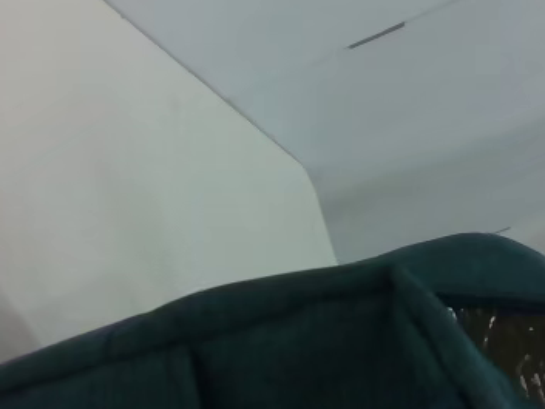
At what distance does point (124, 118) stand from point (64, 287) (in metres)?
0.153

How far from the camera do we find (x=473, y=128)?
2.980 ft

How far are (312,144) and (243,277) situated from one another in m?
0.249

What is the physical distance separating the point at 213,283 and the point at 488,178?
22.30 inches

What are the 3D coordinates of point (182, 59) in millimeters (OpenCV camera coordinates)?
(-61, -98, 650)

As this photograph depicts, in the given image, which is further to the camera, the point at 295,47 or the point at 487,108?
the point at 487,108

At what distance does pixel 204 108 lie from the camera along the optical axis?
2.211 feet

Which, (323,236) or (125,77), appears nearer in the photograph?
(125,77)

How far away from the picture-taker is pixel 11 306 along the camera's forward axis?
0.360m

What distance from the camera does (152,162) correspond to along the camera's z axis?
0.545 meters

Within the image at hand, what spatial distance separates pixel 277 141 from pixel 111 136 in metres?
0.333

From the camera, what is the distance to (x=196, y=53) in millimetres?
644

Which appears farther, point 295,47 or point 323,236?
point 323,236

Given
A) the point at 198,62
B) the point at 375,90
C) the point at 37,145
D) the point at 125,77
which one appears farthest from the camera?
the point at 375,90

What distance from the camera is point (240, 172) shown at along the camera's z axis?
705mm

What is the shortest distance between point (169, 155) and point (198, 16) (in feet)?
0.300

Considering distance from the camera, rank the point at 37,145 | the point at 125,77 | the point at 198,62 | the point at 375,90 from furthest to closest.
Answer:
the point at 375,90
the point at 198,62
the point at 125,77
the point at 37,145

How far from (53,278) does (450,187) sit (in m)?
0.727

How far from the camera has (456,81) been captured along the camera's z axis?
0.790m

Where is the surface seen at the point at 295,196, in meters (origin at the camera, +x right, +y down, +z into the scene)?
(0.021, -0.007, 0.838)

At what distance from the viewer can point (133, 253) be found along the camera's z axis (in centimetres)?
48.0

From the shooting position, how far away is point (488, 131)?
0.922 m

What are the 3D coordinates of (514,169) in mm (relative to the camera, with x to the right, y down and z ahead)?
(271, -40, 1055)
